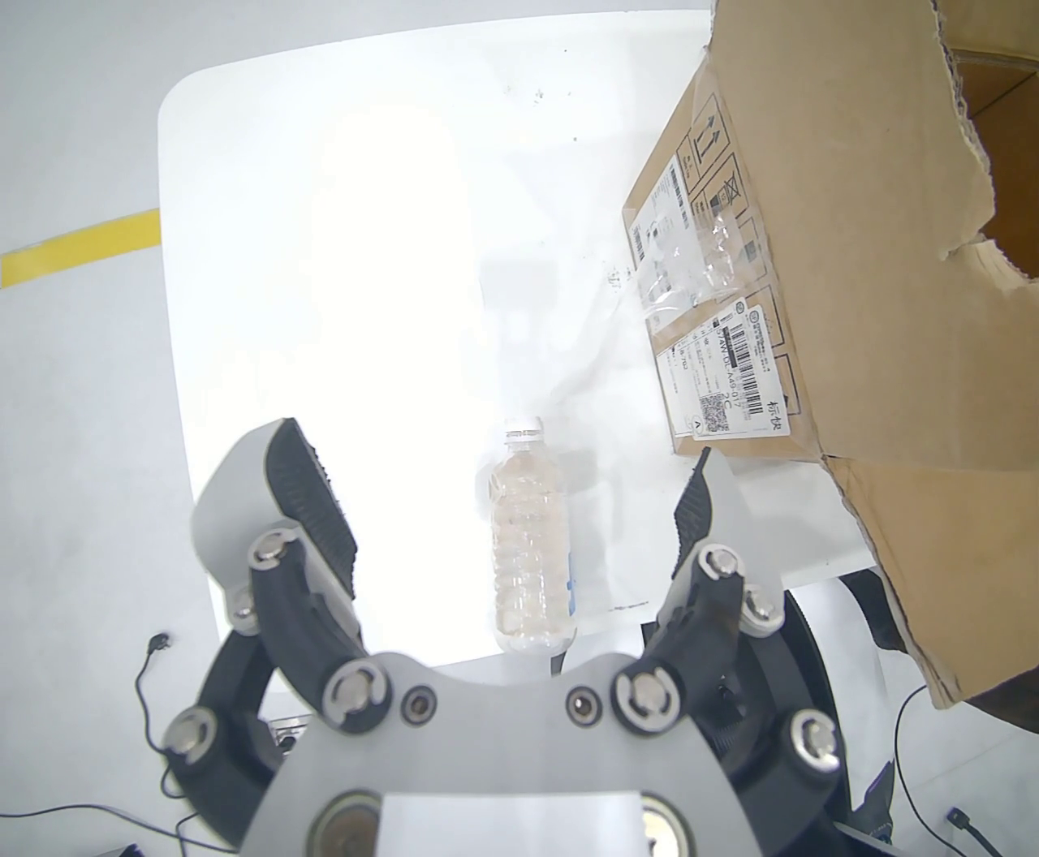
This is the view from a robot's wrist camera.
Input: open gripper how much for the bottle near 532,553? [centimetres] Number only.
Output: 6.4
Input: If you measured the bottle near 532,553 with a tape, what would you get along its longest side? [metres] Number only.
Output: 0.175
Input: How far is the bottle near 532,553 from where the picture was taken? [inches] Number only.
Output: 12.3
